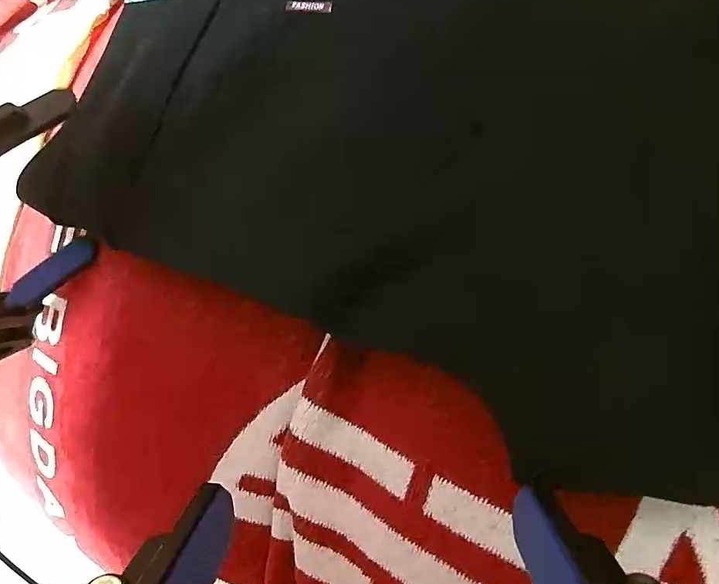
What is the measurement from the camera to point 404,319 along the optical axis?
6.47 inches

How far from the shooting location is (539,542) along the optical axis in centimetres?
9.2

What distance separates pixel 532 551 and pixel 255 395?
0.139 metres

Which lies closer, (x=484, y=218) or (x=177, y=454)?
(x=484, y=218)

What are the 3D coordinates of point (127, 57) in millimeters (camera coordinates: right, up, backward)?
(-132, 140, -227)

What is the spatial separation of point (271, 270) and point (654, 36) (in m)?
0.170

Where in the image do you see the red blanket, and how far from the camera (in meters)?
(199, 397), 0.212 meters

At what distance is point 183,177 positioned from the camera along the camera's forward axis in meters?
0.206

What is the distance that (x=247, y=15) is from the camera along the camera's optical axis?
20.1 cm

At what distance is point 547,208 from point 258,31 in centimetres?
15.6

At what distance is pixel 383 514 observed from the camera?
0.544ft

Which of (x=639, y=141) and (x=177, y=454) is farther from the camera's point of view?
(x=177, y=454)

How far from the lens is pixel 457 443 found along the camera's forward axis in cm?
15.4

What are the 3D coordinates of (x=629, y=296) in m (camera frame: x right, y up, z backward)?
(0.077, 0.001, -0.121)

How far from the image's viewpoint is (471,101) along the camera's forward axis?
16.0 cm

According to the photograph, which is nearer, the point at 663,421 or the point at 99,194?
the point at 663,421

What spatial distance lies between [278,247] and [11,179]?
1.028ft

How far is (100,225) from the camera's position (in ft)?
0.754
